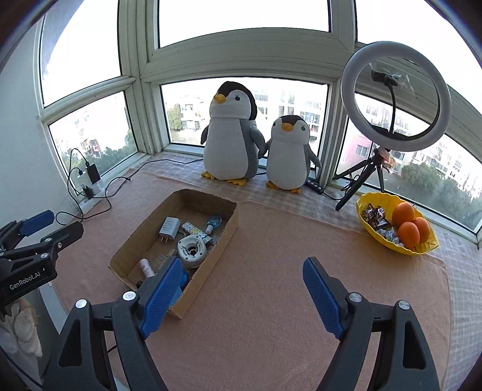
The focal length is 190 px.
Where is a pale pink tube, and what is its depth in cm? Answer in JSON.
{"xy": [147, 268], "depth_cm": 31.9}
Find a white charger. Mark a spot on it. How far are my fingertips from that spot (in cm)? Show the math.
Where the fingertips would meet: pixel (243, 260), depth ≈ 12.9 cm
White charger: pixel (169, 228), depth ≈ 39.6 cm
Forward = object depth − fingertip depth = 39.6 − 12.9 = 26.7 cm
Right of the fingertips ≈ -16.3 cm
Down from the fingertips ≈ 0.7 cm
Straight-line distance = √(forward² + right² + down²) = √(26.7² + (-16.3)² + 0.7²) = 31.3 cm
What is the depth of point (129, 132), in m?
0.666
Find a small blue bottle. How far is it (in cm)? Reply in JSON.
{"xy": [214, 223], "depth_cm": 41.6}
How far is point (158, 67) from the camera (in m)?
0.478
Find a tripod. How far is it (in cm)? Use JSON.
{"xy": [372, 164], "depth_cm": 38.3}
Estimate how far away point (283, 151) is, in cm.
46.6
